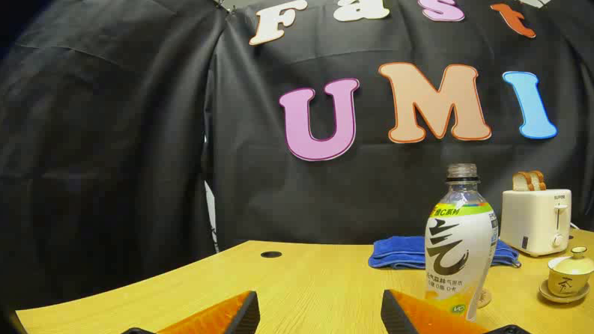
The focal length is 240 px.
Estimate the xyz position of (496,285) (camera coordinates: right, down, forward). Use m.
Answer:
(0.292, 0.192, 0.217)

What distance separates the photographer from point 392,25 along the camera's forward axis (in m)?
0.74

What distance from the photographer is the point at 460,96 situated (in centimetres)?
61.1

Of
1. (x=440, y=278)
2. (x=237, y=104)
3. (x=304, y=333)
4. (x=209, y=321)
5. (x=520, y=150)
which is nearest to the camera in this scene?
(x=209, y=321)

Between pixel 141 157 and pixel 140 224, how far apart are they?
226 millimetres

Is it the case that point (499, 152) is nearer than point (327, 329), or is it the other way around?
point (327, 329)

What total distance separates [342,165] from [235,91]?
499mm

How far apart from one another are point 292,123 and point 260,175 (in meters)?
0.24

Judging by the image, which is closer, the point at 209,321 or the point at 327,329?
the point at 209,321

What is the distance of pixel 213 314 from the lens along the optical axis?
10.0cm

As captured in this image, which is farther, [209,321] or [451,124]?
[451,124]

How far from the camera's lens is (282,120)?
845 mm

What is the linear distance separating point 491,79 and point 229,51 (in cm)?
101.5

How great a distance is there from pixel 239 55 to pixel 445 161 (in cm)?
87.9

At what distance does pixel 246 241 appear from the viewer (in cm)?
78.5

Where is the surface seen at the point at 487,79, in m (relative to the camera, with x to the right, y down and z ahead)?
(0.644, -0.373, 0.588)

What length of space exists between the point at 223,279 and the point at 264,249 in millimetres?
246

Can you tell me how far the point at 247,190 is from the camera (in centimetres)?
80.9

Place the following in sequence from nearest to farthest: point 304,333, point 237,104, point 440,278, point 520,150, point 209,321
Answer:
1. point 209,321
2. point 440,278
3. point 304,333
4. point 520,150
5. point 237,104

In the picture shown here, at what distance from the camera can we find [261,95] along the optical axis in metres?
0.85

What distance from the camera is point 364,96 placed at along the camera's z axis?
75.1 centimetres

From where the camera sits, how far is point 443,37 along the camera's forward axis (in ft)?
2.16

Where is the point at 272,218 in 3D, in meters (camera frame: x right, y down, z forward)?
(-0.087, 0.199, 0.805)
